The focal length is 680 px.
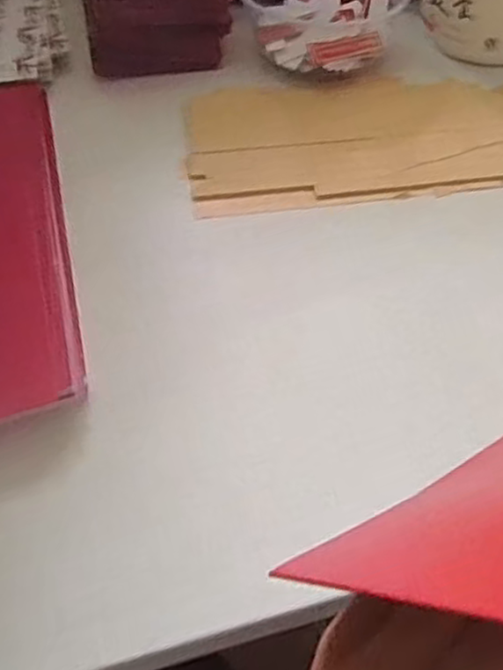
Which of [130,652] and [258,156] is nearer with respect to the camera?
[130,652]

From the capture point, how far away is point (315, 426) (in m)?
0.353

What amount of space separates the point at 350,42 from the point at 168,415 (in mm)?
314

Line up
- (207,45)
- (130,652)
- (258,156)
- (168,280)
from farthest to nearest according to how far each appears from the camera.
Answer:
(207,45)
(258,156)
(168,280)
(130,652)

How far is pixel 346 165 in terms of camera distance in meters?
0.461

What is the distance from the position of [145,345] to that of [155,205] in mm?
107

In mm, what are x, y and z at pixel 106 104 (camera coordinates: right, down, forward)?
(-108, -173, 505)

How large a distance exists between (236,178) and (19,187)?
136 millimetres

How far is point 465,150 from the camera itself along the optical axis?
0.463 meters

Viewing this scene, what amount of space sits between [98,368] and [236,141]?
0.196m

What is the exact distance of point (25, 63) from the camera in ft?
1.622

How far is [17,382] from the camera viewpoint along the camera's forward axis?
37.6 centimetres

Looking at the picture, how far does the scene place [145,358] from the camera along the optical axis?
0.379 meters

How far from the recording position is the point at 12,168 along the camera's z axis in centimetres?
44.3

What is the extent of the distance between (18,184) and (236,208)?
0.447 feet

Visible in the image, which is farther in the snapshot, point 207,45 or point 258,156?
point 207,45

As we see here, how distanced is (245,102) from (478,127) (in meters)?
0.176

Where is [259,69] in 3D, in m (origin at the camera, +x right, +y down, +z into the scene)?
(0.006, -0.212, 0.524)

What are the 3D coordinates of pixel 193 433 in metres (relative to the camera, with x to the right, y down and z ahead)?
(-0.028, 0.047, 0.353)

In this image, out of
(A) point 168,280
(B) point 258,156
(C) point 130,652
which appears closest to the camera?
(C) point 130,652

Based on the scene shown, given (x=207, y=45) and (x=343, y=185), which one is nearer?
(x=343, y=185)

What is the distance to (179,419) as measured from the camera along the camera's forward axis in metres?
0.358

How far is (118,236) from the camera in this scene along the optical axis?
42.6 centimetres
